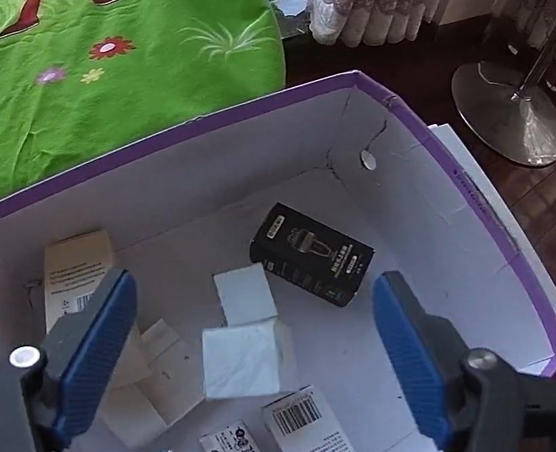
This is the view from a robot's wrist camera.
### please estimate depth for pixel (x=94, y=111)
25 centimeters

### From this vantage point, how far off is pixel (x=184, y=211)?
32 centimeters

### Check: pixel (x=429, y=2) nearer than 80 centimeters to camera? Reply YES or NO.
NO

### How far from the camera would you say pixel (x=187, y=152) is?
26 centimeters

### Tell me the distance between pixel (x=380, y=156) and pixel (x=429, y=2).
103 centimeters

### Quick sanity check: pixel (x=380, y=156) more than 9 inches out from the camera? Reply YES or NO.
YES

